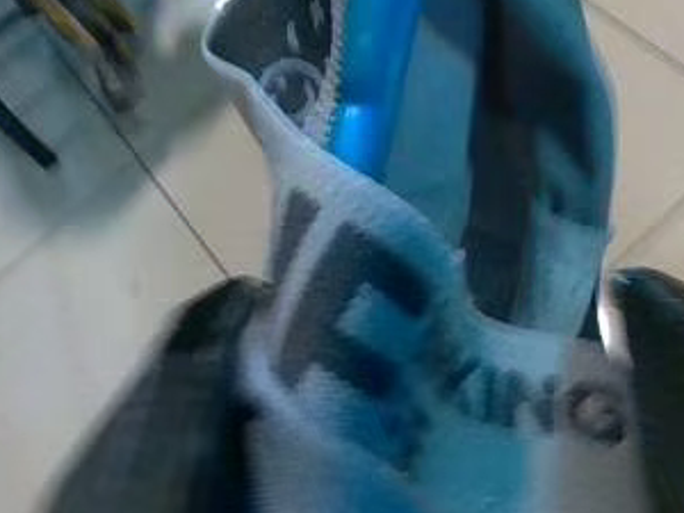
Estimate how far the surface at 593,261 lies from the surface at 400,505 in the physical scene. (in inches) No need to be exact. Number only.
2
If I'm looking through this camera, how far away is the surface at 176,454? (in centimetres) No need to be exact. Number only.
8
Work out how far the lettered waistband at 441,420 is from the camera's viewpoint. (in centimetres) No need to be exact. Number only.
9
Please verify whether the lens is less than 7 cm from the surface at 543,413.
no
